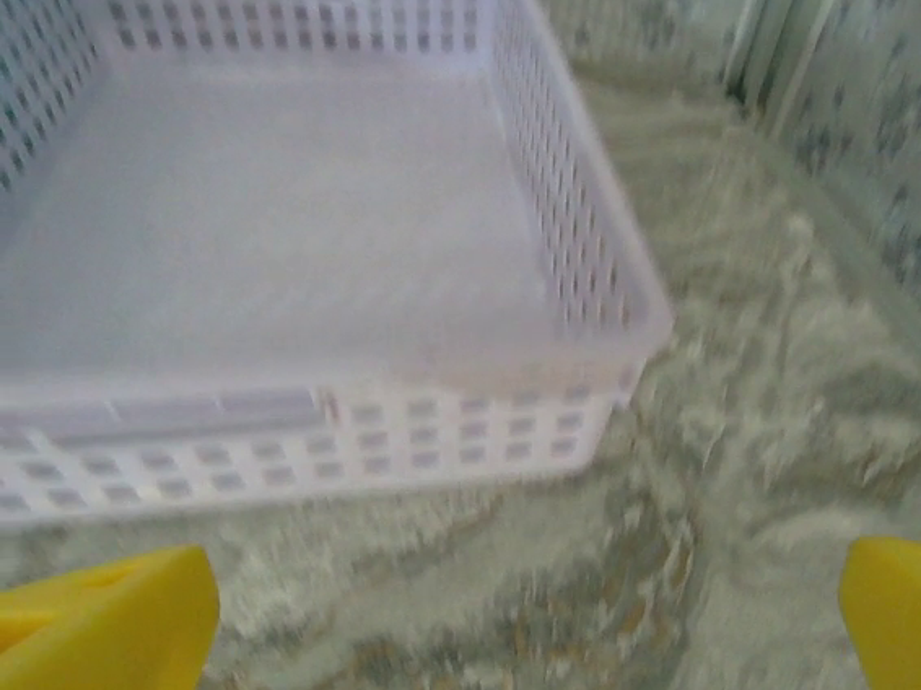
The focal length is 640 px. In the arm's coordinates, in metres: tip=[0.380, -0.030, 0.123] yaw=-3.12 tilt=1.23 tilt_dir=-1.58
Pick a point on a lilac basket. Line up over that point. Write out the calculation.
Lilac basket: pixel (326, 430)
Spot straight below the gripper: below the picture
Gap right in the picture: about -0.052 m
Gap up in the picture: about 0.064 m
Picture right, in the arm's axes = (cos(yaw), sin(yaw)) = (cos(-3.12), sin(-3.12)) = (-1.000, -0.022)
Picture up, in the arm's axes = (-sin(yaw), cos(yaw)) = (0.022, -1.000)
Move = gap right * picture right + gap up * picture up = -0.052 * (-1.000, -0.022) + 0.064 * (0.022, -1.000) = (0.053, -0.063) m
Goal = tip + move = (0.380, -0.030) + (0.053, -0.063) = (0.433, -0.093) m
Length of the move = sqrt(0.053^2 + (-0.063)^2) = 0.082 m
Lined up to begin with (within 0.02 m)? 0.082 >= 0.02, so no
